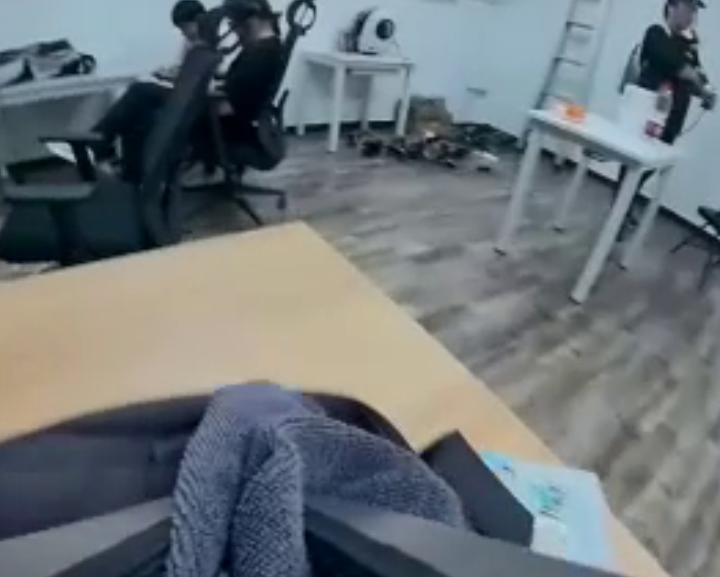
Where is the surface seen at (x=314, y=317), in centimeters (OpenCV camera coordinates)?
(-4.8, 3.1, 44.8)

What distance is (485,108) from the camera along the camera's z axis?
4597 millimetres

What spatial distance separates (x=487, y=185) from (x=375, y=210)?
1.20 m

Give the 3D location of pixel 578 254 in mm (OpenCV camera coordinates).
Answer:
(1357, -209, 2556)

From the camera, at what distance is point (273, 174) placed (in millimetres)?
2806

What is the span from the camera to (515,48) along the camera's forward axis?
412.0cm

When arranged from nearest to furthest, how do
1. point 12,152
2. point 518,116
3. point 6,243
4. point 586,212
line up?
point 6,243
point 12,152
point 586,212
point 518,116

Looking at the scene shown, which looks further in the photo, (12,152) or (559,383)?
(12,152)

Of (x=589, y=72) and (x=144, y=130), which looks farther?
(x=589, y=72)

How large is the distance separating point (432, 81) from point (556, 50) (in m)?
1.28

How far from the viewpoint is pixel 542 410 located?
4.753ft

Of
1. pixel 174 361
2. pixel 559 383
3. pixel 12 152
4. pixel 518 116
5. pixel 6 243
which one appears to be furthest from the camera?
pixel 518 116

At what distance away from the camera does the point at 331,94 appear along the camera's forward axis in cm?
366.3

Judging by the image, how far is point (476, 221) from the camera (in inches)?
104.88

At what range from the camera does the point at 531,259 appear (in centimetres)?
236.8

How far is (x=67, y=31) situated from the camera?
6.815 ft

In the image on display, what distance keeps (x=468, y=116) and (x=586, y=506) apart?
5.05 meters

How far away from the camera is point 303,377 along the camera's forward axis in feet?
1.23

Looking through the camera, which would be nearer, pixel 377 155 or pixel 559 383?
pixel 559 383

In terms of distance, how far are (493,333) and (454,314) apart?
0.584 ft

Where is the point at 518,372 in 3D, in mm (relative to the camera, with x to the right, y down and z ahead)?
(607, 313, 1590)

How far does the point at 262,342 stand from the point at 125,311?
15.6cm

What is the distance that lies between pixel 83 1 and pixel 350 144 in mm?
2391
